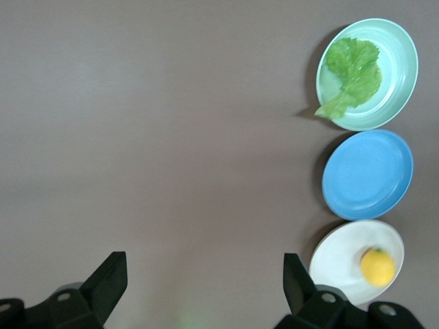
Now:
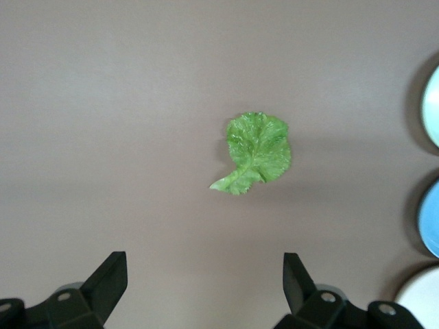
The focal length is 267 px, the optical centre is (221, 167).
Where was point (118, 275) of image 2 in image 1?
on the gripper
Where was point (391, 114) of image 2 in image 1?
[288, 92]
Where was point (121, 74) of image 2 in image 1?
[20, 76]
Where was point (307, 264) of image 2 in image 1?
[230, 235]
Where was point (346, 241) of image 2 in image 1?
[262, 211]
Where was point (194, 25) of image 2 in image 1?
[84, 21]
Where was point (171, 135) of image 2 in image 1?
[82, 130]
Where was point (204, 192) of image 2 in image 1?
[124, 181]
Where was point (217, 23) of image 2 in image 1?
[107, 18]
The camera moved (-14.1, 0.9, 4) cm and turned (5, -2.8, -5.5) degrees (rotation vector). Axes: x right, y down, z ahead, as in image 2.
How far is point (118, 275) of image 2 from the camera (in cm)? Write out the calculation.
In image 1: it moves with the camera, so can't triangulate
Estimated depth ≈ 14.0 cm
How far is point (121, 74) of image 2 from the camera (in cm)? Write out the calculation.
In image 1: (20, 76)
Lens distortion: small
With the camera's turn undone = (20, 76) rotated by (-5, 2.8, 5.5) degrees = (53, 87)
Disparity in x = 53 − 121 = -68 px
Pixels from centre = 53 − 221 = -168 px
Depth = (focal length × move right − pixels from centre × move ahead) ÷ disparity = (267 × (-14.1) − (-168) × 4) ÷ (-68) = (-3764.7 − (-672)) ÷ (-68) = -3092.7 ÷ (-68) = 45.5 cm
